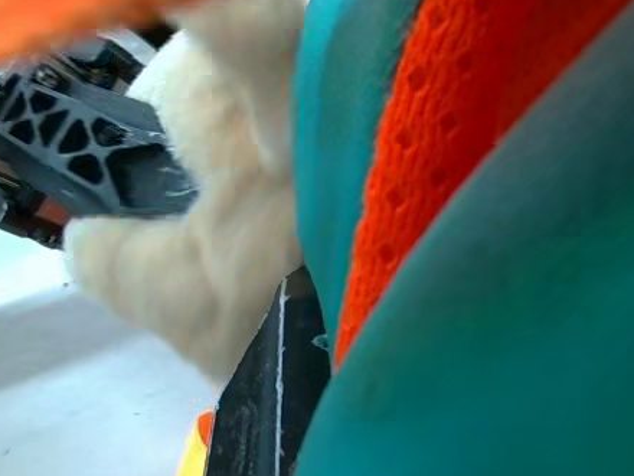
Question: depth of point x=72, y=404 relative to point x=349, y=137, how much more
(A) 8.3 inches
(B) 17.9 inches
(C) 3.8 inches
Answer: A

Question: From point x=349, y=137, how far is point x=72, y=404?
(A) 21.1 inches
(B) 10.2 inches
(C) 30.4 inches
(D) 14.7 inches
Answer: B

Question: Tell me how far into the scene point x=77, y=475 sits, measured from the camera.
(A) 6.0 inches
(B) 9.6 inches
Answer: B

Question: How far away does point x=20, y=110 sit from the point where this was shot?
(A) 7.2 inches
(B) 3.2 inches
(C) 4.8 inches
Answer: C

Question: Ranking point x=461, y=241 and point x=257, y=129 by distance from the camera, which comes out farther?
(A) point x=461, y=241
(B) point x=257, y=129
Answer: B

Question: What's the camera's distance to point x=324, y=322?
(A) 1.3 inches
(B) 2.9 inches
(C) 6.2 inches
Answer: B

